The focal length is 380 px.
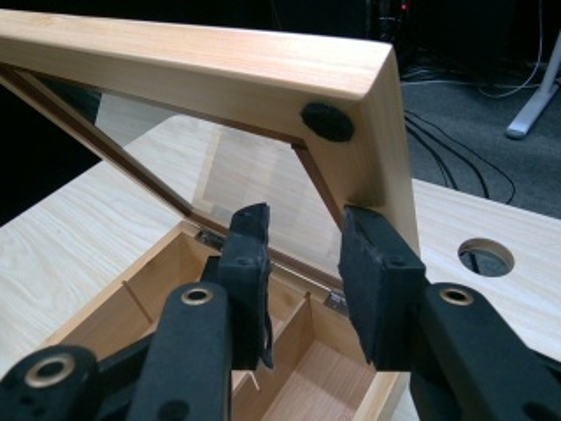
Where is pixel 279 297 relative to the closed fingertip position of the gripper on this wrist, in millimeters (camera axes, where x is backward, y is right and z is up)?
(-200, -7, -65)

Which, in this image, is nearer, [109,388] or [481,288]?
[109,388]

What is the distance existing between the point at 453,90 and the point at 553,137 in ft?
1.684

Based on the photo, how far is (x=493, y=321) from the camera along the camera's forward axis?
6.2cm

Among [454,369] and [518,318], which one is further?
[518,318]

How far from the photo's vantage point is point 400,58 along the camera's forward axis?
1977 millimetres

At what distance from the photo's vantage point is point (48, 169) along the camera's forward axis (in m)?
1.013

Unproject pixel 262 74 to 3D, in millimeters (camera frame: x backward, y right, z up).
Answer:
(-74, -4, 26)

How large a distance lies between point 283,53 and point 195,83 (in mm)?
23

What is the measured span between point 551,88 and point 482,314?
1958mm

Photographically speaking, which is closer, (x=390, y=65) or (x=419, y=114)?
(x=390, y=65)

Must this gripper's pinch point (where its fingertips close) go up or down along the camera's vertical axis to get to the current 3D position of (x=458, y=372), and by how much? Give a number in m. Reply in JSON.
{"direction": "down", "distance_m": 0.017}

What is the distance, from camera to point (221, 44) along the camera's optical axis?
8.2 cm

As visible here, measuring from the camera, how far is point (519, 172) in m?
1.355

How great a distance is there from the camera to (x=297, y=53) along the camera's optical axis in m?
0.074

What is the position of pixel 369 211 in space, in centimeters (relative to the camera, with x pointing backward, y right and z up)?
(-10.0, 2.3, 0.0)

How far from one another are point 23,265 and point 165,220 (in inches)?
7.00

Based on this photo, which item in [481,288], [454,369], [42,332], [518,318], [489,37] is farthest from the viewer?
[489,37]

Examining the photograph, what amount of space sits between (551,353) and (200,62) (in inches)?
13.81

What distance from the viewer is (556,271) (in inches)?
13.98

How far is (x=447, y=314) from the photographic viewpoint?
64 millimetres

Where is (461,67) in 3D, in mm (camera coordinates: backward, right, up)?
(-1736, 823, 649)

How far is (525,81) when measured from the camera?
1.795m

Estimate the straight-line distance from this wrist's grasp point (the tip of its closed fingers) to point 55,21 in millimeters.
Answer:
106

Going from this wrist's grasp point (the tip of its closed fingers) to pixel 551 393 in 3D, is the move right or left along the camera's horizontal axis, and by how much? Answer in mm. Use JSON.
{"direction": "right", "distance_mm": 28}

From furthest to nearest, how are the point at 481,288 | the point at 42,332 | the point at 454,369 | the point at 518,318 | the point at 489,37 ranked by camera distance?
the point at 489,37 → the point at 42,332 → the point at 481,288 → the point at 518,318 → the point at 454,369

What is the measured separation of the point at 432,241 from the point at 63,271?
416 mm
